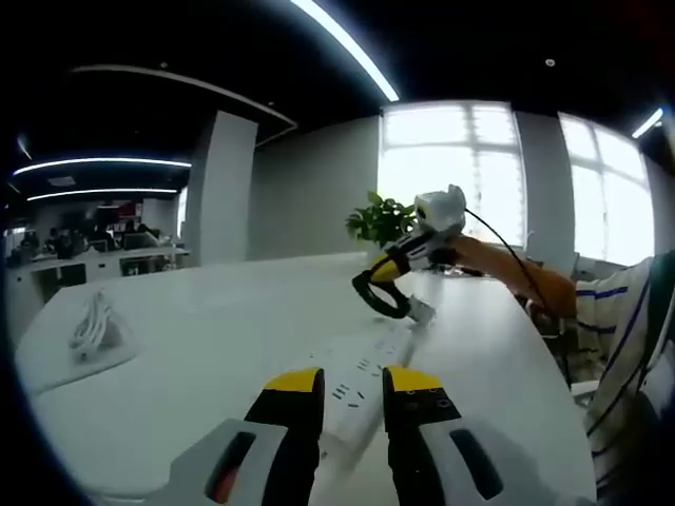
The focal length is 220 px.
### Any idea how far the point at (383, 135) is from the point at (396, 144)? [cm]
22 centimeters

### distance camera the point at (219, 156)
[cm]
219 centimeters

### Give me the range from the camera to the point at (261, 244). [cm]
348 centimeters

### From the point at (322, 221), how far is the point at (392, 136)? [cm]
143 centimeters

